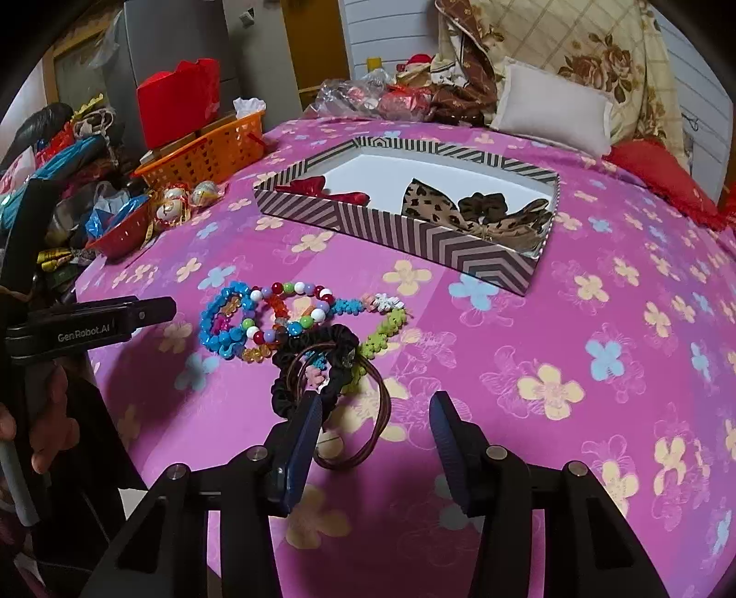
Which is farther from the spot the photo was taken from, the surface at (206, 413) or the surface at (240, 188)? The surface at (240, 188)
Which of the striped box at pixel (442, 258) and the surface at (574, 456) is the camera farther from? The striped box at pixel (442, 258)
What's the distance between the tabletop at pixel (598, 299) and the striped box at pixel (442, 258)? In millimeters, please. 143 mm
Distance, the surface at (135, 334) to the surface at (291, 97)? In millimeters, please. 1557 mm
